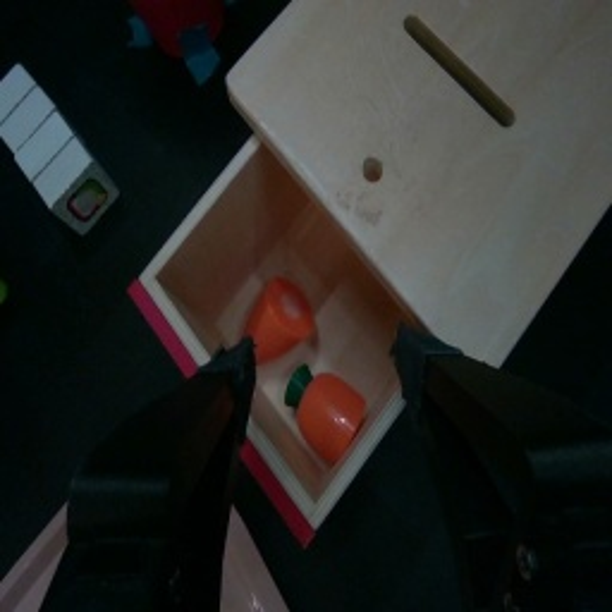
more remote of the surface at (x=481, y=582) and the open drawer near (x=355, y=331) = open drawer near (x=355, y=331)
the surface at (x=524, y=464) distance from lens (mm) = 73
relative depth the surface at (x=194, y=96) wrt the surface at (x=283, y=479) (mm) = 138
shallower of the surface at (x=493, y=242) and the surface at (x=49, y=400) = surface at (x=493, y=242)
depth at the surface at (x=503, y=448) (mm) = 79
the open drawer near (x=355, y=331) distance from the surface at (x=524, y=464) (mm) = 159
